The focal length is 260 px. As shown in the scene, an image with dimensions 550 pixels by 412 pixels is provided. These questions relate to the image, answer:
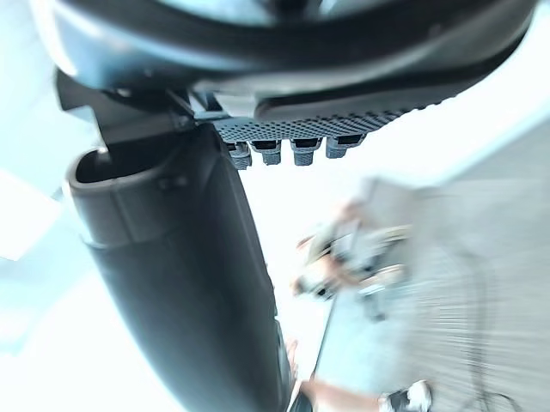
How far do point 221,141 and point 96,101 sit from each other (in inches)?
1.27

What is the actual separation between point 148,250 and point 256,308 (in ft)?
0.114

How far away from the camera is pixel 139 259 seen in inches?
2.43

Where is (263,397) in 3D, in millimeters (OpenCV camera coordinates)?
(-5, 56, 77)

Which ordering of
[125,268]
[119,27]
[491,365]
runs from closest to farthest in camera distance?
[119,27] → [125,268] → [491,365]

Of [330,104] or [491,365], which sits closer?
[330,104]

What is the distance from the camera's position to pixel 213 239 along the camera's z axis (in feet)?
0.215

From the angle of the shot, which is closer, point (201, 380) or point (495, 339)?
point (201, 380)

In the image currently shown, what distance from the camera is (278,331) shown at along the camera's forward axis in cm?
9.3

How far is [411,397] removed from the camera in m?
1.091

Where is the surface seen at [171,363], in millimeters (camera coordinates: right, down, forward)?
(-30, 43, 73)

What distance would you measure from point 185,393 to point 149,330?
2.4 cm

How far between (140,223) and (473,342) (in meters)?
1.226

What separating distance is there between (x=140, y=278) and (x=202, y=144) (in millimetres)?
36

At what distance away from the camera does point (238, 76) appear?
0.160 feet

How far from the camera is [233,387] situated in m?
0.076

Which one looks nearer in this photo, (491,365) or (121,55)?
(121,55)

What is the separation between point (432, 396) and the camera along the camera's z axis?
40.24 inches

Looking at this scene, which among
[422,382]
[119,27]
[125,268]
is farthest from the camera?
[422,382]

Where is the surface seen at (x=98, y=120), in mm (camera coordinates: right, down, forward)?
(-36, -18, 52)

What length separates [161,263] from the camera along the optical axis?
0.205 ft

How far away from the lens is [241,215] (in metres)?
0.075
